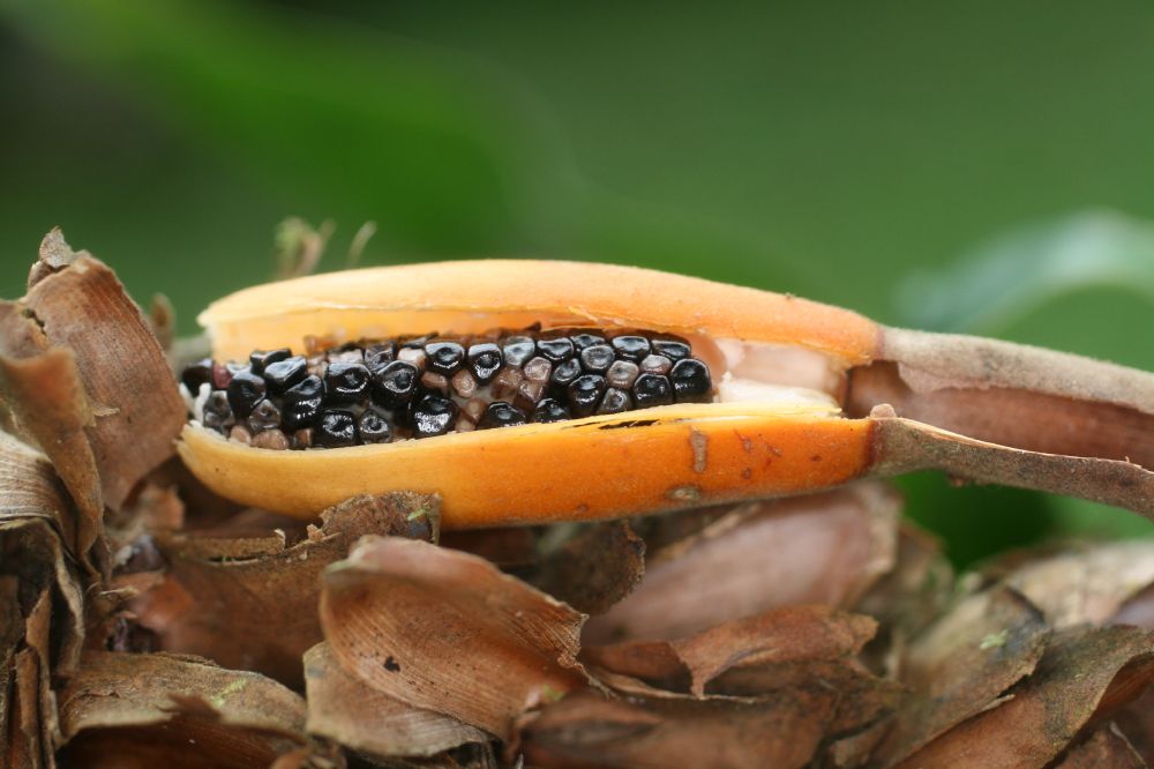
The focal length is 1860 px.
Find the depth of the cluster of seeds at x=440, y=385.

10.9 centimetres

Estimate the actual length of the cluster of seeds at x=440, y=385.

3.0 centimetres

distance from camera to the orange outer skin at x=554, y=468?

10.6 centimetres

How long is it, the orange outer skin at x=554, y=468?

3.8 centimetres

